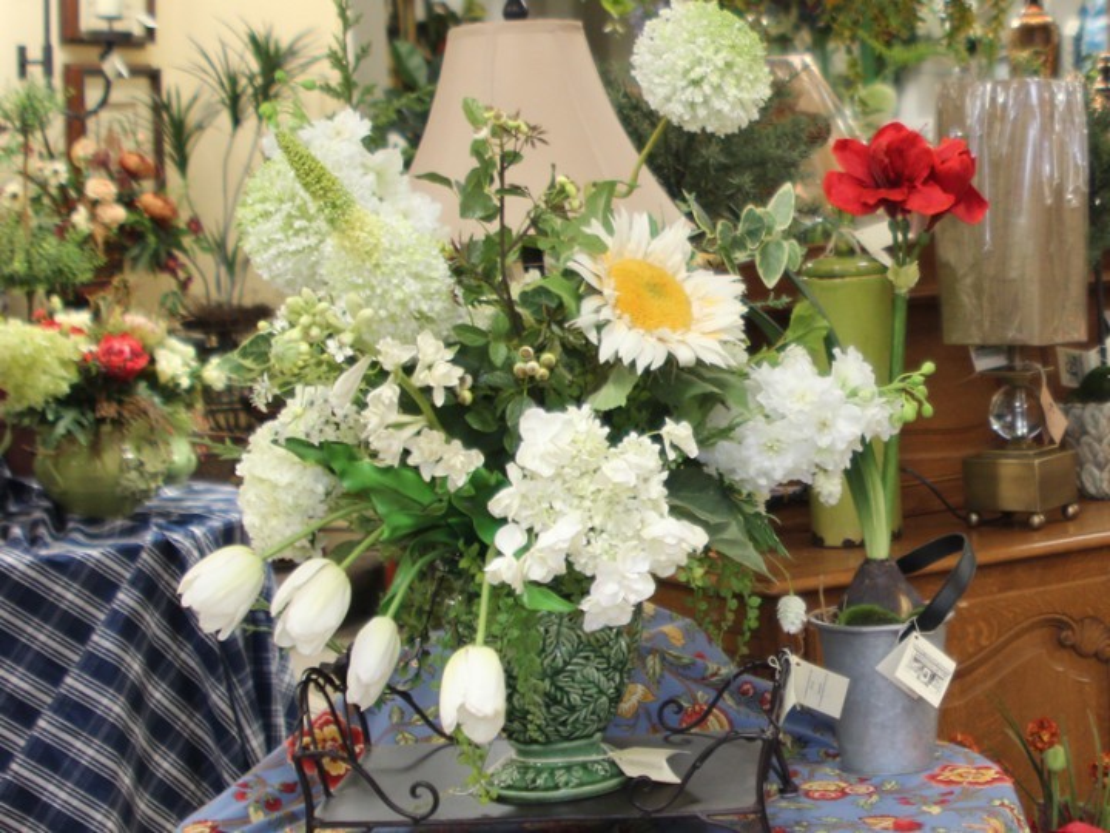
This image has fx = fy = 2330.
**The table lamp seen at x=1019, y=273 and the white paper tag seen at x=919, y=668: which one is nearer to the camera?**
the white paper tag

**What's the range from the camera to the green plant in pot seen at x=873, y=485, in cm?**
approx. 225.4 cm

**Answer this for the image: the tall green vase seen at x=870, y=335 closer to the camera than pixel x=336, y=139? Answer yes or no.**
no

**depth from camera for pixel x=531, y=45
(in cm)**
approx. 233.8 cm

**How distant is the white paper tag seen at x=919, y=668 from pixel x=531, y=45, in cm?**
approx. 72.8 cm

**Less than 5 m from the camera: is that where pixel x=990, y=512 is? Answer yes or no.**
yes

